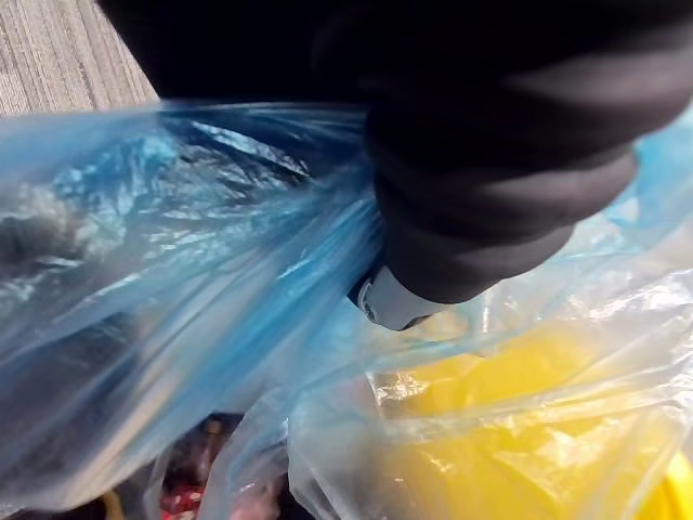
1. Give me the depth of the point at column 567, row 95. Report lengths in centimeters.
7.2 cm.
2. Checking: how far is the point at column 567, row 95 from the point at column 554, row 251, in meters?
0.035 m.
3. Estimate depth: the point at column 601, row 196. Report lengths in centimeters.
6.5 cm.
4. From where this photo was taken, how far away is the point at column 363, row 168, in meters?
0.100 m.
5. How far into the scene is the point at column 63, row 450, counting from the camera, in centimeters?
11.3 cm.
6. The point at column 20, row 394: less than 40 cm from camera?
Yes.
